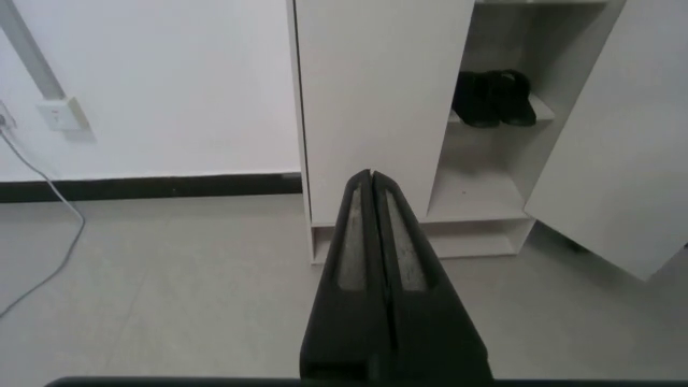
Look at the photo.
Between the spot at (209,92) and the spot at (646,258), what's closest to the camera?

The spot at (646,258)

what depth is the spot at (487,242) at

90.2 centimetres

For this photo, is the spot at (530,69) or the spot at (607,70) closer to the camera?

The spot at (607,70)

